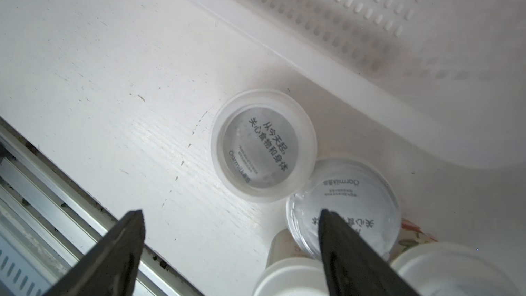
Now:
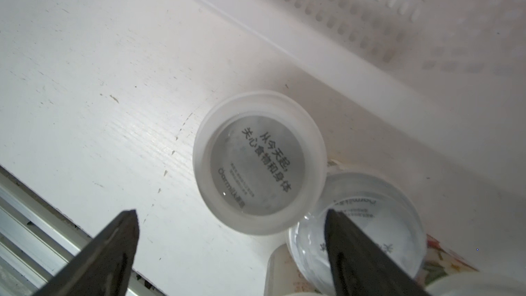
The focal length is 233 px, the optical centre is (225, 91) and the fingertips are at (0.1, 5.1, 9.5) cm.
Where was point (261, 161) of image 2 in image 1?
[264, 145]
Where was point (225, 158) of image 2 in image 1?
[235, 142]
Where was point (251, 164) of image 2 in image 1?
[256, 147]
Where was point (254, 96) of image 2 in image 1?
[259, 92]
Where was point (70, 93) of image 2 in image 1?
[104, 92]
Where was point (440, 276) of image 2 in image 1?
[412, 246]
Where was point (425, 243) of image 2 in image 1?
[400, 220]
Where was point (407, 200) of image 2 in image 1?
[387, 184]
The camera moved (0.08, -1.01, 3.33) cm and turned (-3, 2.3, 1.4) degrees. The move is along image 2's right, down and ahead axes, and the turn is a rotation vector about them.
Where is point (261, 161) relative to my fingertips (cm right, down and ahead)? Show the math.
In image 1: (264, 145)
Lens distortion: small
With the camera's turn undone = (264, 145) rotated by (3, -2.3, -1.4) degrees = (255, 131)
Disparity in y = 131 − 161 = -30 px
Pixels from centre = 131 − 91 = 40 px
Depth = (focal length × move down − pixels from centre × move ahead) ÷ disparity = (233 × (-1.01) − 40 × 3.33) ÷ (-30) = (-235.33 − 133.2) ÷ (-30) = -368.53 ÷ (-30) = 12.3 cm
Right of the camera ≈ 1.9 cm
Down from the camera ≈ 3.4 cm
From the fingertips = (right, down, depth) − fingertips = (1.9, 3.4, 12.3) − (0.1, 5.1, 9.5) = (1.8, -1.7, 2.8) cm
If I closed now, would that point be between the fingertips? no
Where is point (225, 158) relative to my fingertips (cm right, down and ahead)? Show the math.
In image 1: (235, 142)
Lens distortion: small
With the camera's turn undone = (235, 142) rotated by (3, -2.3, -1.4) degrees = (227, 129)
Disparity in y = 129 − 158 = -29 px
Pixels from centre = 129 − 91 = 38 px
Depth = (focal length × move down − pixels from centre × move ahead) ÷ disparity = (233 × (-1.01) − 38 × 3.33) ÷ (-29) = (-235.33 − 126.54) ÷ (-29) = -361.87 ÷ (-29) = 12.5 cm
Right of the camera ≈ 0.0 cm
Down from the camera ≈ 3.3 cm
From the fingertips = (right, down, depth) − fingertips = (0.0, 3.3, 12.5) − (0.1, 5.1, 9.5) = (-0.1, -1.8, 3.0) cm
If I closed now, would that point be between the fingertips? no
